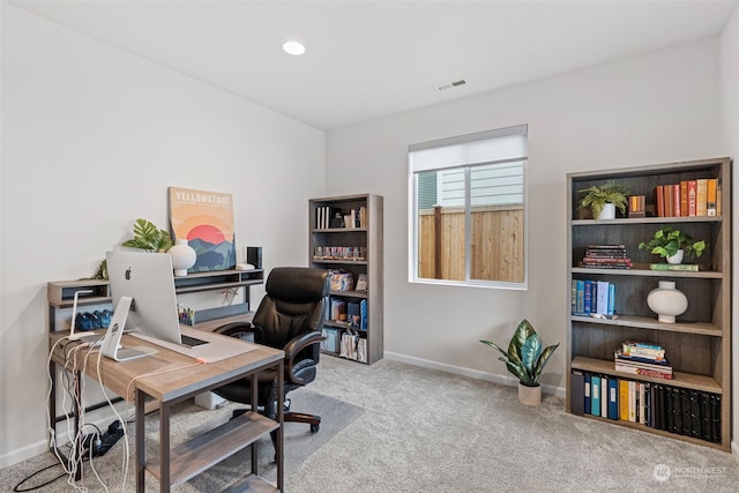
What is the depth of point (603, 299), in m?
2.594
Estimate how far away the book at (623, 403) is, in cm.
247.8
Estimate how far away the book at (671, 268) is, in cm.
233.2
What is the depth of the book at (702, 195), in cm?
226.8
